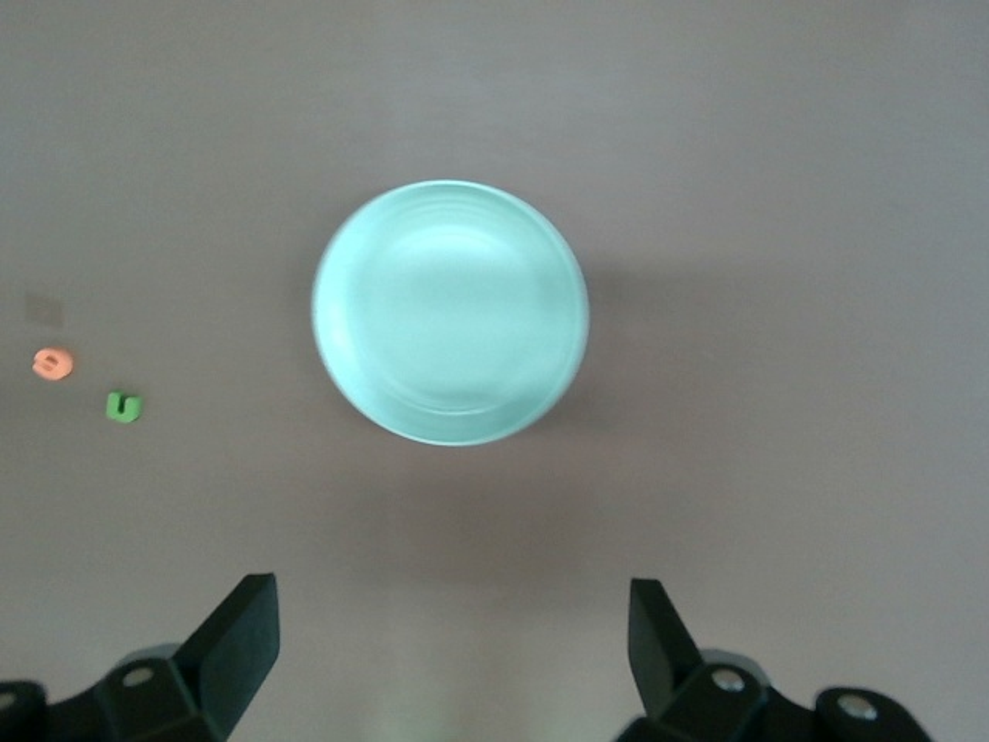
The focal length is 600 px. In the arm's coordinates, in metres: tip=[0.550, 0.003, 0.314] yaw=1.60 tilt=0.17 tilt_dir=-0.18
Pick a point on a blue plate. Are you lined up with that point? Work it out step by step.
Blue plate: at (452, 297)
Where the gripper would land: (493, 339)
Error right in the image ~ -0.031 m
Error up in the image ~ 0.033 m
Image right, in the arm's axes = (cos(yaw), sin(yaw)) = (cos(1.60), sin(1.60)) = (-0.029, 1.000)
Image up, in the arm's axes = (-sin(yaw), cos(yaw)) = (-1.000, -0.029)
Move = error right * image right + error up * image up = -0.031 * (-0.029, 1.000) + 0.033 * (-1.000, -0.029) = (-0.032, -0.032) m
Target = tip + move = (0.550, 0.003) + (-0.032, -0.032) = (0.518, -0.029) m
Length of the move = sqrt((-0.032)**2 + (-0.032)**2) = 0.045 m
Lined up (within 0.02 m)? 0.045 >= 0.02, so no
